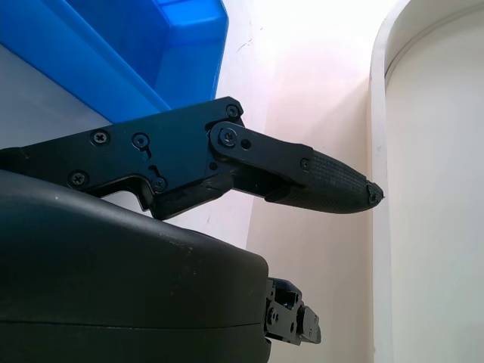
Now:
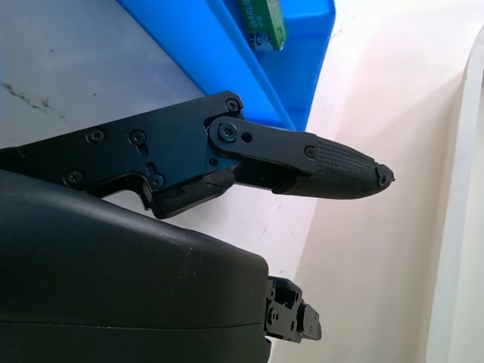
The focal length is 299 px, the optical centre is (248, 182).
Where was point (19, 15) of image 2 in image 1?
out of view
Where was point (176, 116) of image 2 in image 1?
on the gripper
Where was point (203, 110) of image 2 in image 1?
on the gripper
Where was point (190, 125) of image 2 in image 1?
on the gripper
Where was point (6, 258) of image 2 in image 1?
on the gripper
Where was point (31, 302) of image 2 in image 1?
on the gripper
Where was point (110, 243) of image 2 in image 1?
on the gripper
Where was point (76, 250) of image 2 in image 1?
on the gripper
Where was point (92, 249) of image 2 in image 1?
on the gripper
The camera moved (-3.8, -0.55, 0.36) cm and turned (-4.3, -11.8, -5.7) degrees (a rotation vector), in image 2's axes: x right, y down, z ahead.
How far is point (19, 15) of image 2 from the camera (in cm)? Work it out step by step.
In image 1: out of view, so can't triangulate
Depth by eye ≈ 14.0 cm
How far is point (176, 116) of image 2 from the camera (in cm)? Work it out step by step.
In image 1: it moves with the camera, so can't triangulate
Depth by eye ≈ 7.8 cm
